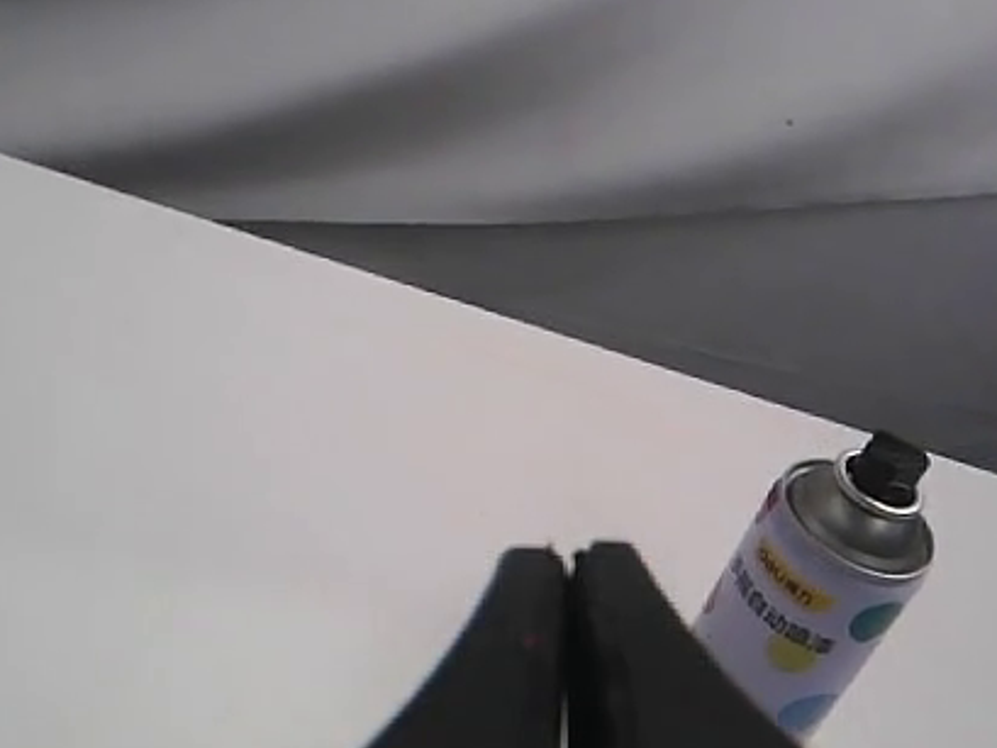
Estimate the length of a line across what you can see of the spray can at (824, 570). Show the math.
Physical size ≈ 5.7 cm
Edge pixels: (754, 519), (894, 621)
Size in pixels = √((894 − 754)² + (621 − 519)²) = 173 px
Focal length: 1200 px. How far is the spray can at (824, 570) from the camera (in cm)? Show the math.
Depth = focal length × physical size / size in pixels = 1200 × 5.7 / 173 = 39.5 cm
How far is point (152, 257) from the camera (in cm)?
62.7
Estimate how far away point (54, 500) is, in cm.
48.2
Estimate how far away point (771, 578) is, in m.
0.41
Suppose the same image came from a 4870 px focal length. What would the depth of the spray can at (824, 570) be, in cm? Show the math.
Depth = focal length × physical size / size in pixels = 4870 × 5.7 / 173 = 160.5 cm
